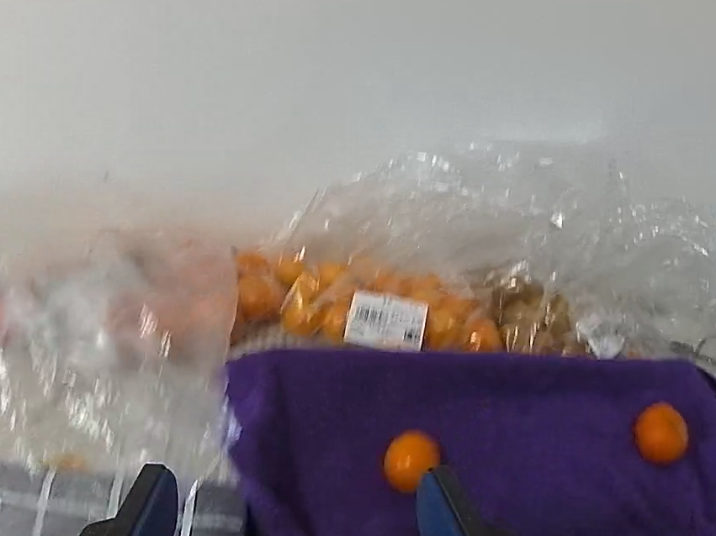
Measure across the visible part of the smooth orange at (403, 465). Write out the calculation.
Actual size ≈ 3.3 cm
Edge pixels: (388, 482), (429, 437)
Size in the image = √((429 − 388)² + (482 − 437)²) = 61 px
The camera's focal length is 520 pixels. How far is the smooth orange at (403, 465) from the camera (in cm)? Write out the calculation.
Distance = focal length × actual size / size in the image = 520 × 3.3 / 61 = 28.1 cm
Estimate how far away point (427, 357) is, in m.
0.326
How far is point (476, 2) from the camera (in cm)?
32.6
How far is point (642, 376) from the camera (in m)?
0.319
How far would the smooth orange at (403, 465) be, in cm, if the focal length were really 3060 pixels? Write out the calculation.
Distance = focal length × actual size / size in the image = 3060 × 3.3 / 61 = 165.5 cm
